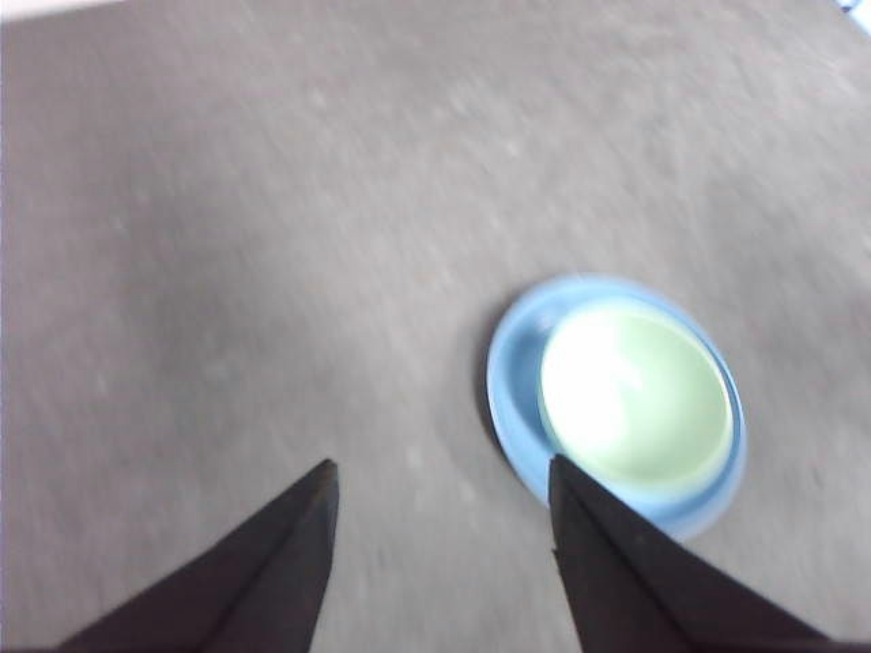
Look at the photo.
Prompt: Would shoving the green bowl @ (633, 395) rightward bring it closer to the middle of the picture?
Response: No.

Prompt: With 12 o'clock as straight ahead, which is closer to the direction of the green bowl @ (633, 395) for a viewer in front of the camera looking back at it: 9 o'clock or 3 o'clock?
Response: 9 o'clock.

